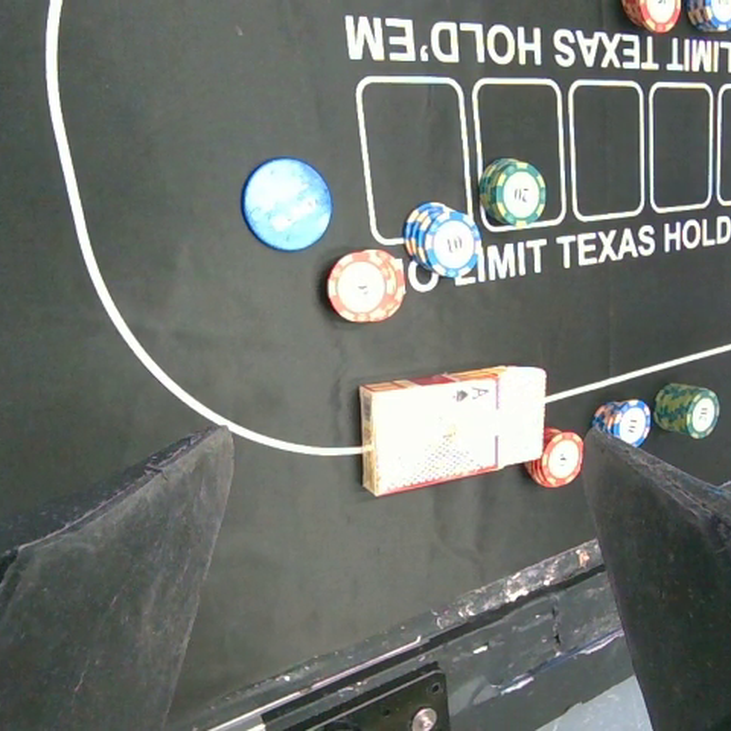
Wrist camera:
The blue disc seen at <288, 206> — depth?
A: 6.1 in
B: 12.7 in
B
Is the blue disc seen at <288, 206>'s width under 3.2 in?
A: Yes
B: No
A
